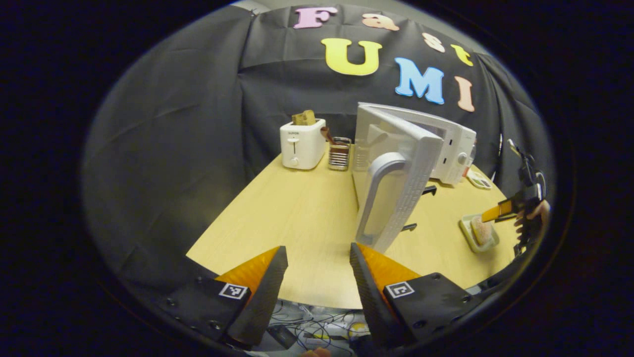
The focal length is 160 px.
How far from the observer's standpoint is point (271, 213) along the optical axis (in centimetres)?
39.0

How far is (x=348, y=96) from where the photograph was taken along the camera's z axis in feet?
2.53

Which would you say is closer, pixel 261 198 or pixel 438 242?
pixel 438 242

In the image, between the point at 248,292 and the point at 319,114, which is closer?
the point at 248,292

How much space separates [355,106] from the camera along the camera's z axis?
0.80m

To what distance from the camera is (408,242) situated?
30.3 centimetres

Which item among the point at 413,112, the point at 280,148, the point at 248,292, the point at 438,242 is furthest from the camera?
the point at 280,148

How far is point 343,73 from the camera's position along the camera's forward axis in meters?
0.68

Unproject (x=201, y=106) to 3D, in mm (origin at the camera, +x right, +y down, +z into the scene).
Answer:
(-552, -403, 522)

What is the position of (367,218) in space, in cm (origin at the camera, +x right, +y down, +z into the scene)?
(7.7, 6.5, 22.5)

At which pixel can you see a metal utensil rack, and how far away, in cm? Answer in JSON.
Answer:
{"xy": [340, 153], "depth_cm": 56.2}

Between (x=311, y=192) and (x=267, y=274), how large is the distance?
0.39 metres

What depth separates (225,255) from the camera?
0.27 m

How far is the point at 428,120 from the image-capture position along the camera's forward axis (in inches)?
15.01

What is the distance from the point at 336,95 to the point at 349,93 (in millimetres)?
76

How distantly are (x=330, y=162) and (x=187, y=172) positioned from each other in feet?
2.12

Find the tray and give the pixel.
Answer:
(468, 233)

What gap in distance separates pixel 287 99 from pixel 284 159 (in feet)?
1.62

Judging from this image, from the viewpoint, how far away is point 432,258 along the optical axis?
249 millimetres
